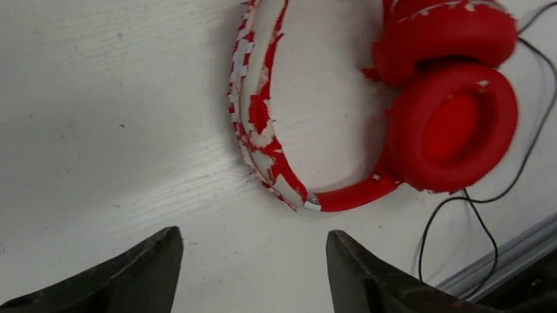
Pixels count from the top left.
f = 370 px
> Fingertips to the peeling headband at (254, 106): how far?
It's 3.6 inches.
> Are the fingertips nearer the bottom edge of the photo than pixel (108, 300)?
No.
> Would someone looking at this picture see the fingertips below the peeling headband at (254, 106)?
Yes.
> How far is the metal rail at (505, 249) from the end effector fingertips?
I'd put it at 14.8 inches.
